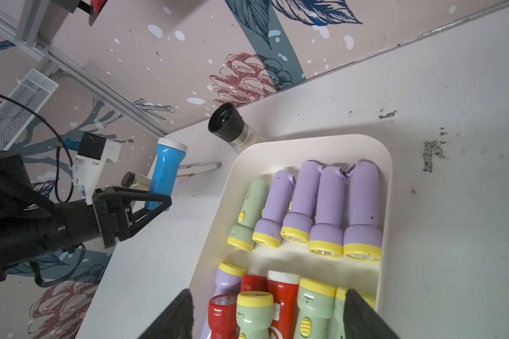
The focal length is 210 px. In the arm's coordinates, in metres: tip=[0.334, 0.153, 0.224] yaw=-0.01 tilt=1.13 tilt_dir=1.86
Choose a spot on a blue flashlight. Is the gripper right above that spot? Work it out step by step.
Blue flashlight: pixel (172, 150)
Where the gripper would land: (361, 317)
Error right in the image ≈ -0.223 m
Error up in the image ≈ 0.223 m
Image right, in the arm's axes = (cos(yaw), sin(yaw)) = (cos(-0.01), sin(-0.01)) = (1.000, -0.010)
Image up, in the arm's axes = (-sin(yaw), cos(yaw)) = (0.010, 1.000)
Move = error right × image right + error up × image up = -0.223 × (1.000, -0.010) + 0.223 × (0.010, 1.000) = (-0.221, 0.225) m
Target = tip + move = (0.334, 0.153) + (-0.221, 0.225) = (0.113, 0.378) m
Length of the move = √((-0.221)² + 0.225²) = 0.315 m
Lined up (within 0.02 m)? 0.315 ≥ 0.02, so no
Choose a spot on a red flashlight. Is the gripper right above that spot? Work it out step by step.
Red flashlight: pixel (223, 303)
Where the gripper would land: (361, 317)
Error right in the image ≈ -0.169 m
Error up in the image ≈ 0.015 m
Image right, in the arm's axes = (cos(yaw), sin(yaw)) = (cos(-0.01), sin(-0.01)) = (1.000, -0.010)
Image up, in the arm's axes = (-sin(yaw), cos(yaw)) = (0.010, 1.000)
Move = error right × image right + error up × image up = -0.169 × (1.000, -0.010) + 0.015 × (0.010, 1.000) = (-0.169, 0.017) m
Target = tip + move = (0.334, 0.153) + (-0.169, 0.017) = (0.165, 0.170) m
Length of the move = √((-0.169)² + 0.017²) = 0.170 m
Lined up (within 0.02 m)? 0.170 ≥ 0.02, so no
